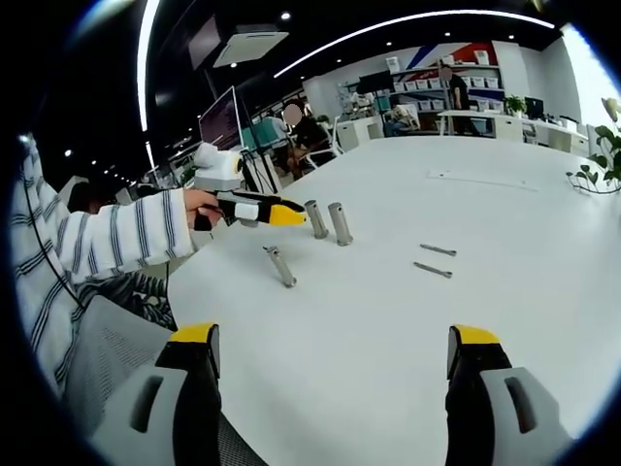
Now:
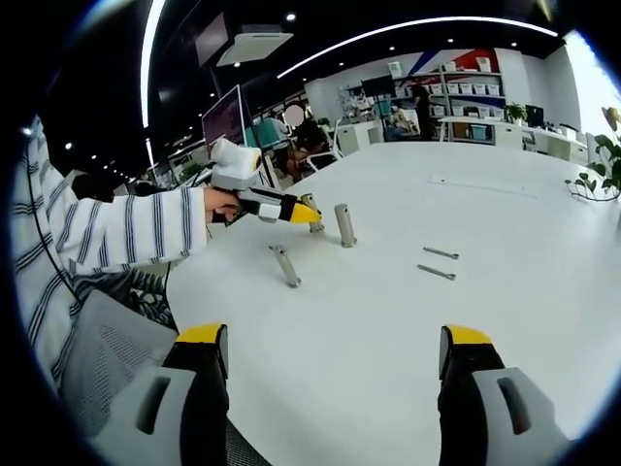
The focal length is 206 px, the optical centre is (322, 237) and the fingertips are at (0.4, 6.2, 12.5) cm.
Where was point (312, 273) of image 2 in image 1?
[308, 272]
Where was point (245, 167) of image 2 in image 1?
[226, 169]
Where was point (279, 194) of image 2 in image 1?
[261, 195]
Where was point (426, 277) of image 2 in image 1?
[423, 275]
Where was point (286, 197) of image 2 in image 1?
[269, 198]
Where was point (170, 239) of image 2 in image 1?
[154, 240]
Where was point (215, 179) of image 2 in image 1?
[198, 181]
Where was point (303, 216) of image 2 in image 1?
[283, 218]
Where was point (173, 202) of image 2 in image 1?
[154, 206]
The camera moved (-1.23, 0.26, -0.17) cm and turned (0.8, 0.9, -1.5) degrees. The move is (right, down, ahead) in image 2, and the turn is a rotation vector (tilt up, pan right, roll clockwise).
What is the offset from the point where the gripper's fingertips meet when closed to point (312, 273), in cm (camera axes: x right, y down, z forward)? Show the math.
In image 1: (308, 272)
Lens distortion: small
With the camera's turn undone = (308, 272) rotated by (-0.8, -0.9, 1.5) degrees = (304, 275)
Disparity in x = 304 − 312 = -8 px, too small to triangulate
Estimated depth ≈ 29.1 cm
Right of the camera = (x − centre x) × depth ÷ focal length = (312 − 322) × 29.1 ÷ 206 = -1.4 cm
Down from the camera = (y − centre y) × depth ÷ focal length = (273 − 237) × 29.1 ÷ 206 = 5.1 cm
Offset = (right, down, depth) − fingertips = (-1.4, 5.1, 29.1) − (0.4, 6.2, 12.5) = (-1.8, -1.1, 16.6) cm
If I closed now, would that point be between the fingertips? no
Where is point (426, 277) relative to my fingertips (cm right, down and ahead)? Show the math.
In image 1: (423, 275)
Lens distortion: small
With the camera's turn undone = (423, 275) rotated by (-0.8, -0.9, 1.5) degrees = (418, 280)
Disparity in x = 418 − 426 = -8 px, too small to triangulate
Estimated depth ≈ 22.4 cm
Right of the camera ≈ 12.6 cm
Down from the camera ≈ 4.9 cm
Offset = (right, down, depth) − fingertips = (12.6, 4.9, 22.4) − (0.4, 6.2, 12.5) = (12.2, -1.3, 9.9) cm
If I closed now, would that point be between the fingertips? no
